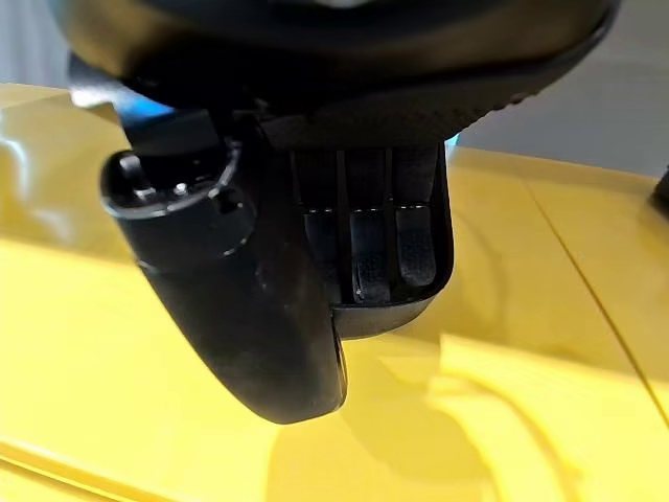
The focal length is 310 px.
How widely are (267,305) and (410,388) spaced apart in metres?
0.10

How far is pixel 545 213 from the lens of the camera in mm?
286

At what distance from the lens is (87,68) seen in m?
0.05

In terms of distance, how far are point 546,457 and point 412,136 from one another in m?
0.13

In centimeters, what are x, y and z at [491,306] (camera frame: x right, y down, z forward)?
(9.0, 2.7, 18.1)

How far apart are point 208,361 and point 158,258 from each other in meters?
0.03

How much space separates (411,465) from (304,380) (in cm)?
6.3

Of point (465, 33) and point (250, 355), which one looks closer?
point (465, 33)

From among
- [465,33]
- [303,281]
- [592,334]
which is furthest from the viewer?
[592,334]

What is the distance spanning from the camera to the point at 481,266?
21.4 centimetres

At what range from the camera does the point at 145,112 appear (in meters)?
0.05

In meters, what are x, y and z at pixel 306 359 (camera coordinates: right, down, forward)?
(-0.007, 0.024, 0.075)

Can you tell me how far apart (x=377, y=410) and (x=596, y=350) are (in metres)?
0.12

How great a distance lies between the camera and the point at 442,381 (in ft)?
0.45

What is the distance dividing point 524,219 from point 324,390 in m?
0.26

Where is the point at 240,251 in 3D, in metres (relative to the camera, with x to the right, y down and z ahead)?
(-0.017, -0.002, 0.056)

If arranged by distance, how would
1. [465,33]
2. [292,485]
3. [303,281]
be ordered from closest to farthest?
1. [465,33]
2. [303,281]
3. [292,485]

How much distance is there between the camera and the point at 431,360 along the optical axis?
14.6 centimetres

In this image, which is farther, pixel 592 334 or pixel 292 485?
pixel 592 334

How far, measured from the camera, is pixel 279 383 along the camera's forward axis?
2.97 inches

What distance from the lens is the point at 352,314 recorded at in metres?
0.09

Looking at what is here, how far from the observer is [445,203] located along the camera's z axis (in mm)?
94
